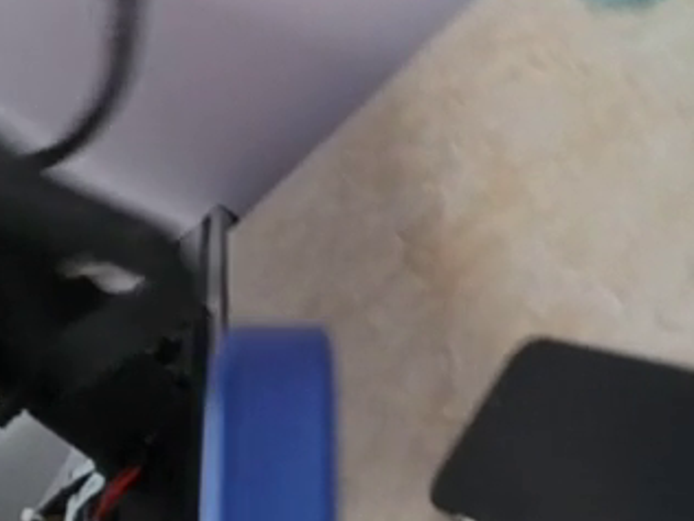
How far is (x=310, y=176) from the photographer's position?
2.229ft

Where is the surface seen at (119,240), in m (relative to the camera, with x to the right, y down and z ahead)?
(-0.041, -0.004, 0.201)

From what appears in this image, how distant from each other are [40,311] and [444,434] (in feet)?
0.674

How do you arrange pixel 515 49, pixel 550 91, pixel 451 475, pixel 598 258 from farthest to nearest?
1. pixel 515 49
2. pixel 550 91
3. pixel 598 258
4. pixel 451 475

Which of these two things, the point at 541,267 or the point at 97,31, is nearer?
the point at 541,267

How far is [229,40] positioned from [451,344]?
13.36 inches

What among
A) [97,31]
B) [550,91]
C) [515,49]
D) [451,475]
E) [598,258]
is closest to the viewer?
[451,475]

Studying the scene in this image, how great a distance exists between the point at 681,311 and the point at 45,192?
0.224 m

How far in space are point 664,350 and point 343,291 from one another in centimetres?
22.0

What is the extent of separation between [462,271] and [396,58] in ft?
0.937

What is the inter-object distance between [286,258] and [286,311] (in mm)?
53

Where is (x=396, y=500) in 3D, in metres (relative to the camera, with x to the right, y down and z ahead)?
(0.018, 0.087, 0.404)

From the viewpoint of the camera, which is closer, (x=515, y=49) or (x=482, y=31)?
(x=515, y=49)

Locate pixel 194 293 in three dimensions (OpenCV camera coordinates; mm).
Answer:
(-28, 6, 202)

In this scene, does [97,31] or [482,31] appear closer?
[482,31]

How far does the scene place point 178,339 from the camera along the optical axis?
0.631m

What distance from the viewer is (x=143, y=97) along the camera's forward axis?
0.728 m

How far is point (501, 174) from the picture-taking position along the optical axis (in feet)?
1.655

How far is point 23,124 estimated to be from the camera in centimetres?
73.3

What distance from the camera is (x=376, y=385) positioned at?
467mm

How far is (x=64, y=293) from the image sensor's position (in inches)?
9.53

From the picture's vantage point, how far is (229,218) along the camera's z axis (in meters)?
0.758

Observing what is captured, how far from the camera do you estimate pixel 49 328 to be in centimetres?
24.3
